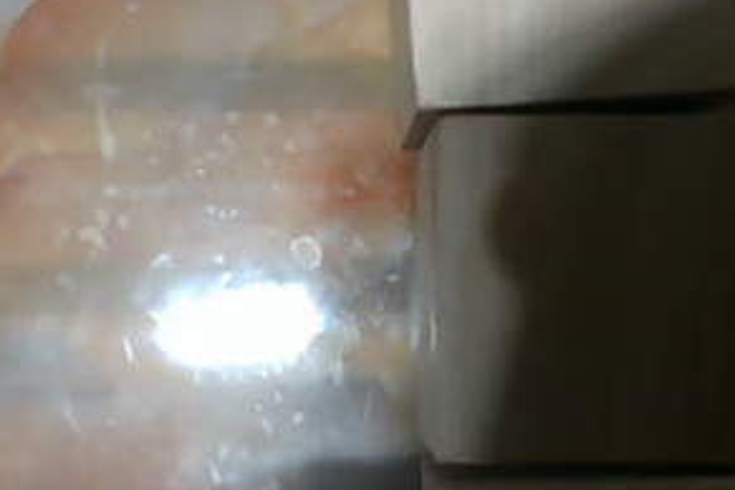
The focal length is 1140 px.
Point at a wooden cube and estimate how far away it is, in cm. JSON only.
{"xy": [594, 238], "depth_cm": 19.7}
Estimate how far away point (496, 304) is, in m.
0.197
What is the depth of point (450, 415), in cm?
19.6
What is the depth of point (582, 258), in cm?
19.7
